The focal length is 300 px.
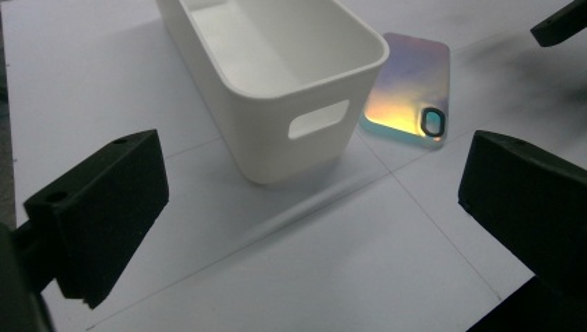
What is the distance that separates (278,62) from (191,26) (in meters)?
0.134

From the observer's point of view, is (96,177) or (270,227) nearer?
(96,177)

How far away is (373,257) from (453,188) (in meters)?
0.089

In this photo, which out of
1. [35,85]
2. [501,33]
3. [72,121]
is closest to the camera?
[72,121]

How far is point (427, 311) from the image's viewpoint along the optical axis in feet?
0.581

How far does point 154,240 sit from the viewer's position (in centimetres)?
19.2

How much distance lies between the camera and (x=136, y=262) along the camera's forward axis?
0.183 meters

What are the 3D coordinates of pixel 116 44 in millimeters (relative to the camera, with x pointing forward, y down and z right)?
(307, -125, -181)

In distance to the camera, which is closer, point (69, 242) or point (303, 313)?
point (69, 242)

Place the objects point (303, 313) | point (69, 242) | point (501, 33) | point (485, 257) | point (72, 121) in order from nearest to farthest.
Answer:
1. point (69, 242)
2. point (303, 313)
3. point (485, 257)
4. point (72, 121)
5. point (501, 33)

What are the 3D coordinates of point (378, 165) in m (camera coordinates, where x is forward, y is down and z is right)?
(0.238, 0.000, 0.069)

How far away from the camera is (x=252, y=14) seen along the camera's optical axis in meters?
0.326

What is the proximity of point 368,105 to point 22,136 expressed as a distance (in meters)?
0.281

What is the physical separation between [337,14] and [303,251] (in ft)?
0.516

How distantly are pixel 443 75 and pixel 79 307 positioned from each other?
0.350m

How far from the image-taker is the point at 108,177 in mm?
65

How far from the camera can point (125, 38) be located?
31.4 centimetres

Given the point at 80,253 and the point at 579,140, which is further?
the point at 579,140

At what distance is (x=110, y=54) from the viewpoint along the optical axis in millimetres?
296

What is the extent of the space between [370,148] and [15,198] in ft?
0.854

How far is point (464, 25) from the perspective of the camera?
362 mm

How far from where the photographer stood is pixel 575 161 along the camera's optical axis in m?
0.250

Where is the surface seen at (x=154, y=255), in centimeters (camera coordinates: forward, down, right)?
(18.7, 5.6, -8.6)
